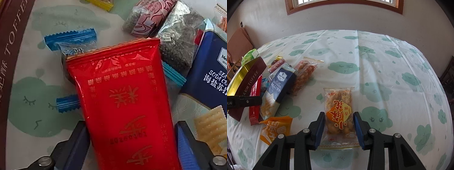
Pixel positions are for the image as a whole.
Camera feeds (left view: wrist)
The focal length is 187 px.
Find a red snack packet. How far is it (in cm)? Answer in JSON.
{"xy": [128, 101], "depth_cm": 10.3}
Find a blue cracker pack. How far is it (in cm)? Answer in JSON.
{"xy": [221, 80], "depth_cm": 13.4}
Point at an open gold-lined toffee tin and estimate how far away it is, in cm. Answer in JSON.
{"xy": [3, 65], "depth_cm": 10.9}
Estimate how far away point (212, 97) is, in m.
0.13
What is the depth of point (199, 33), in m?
0.15
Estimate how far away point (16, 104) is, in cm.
12.2
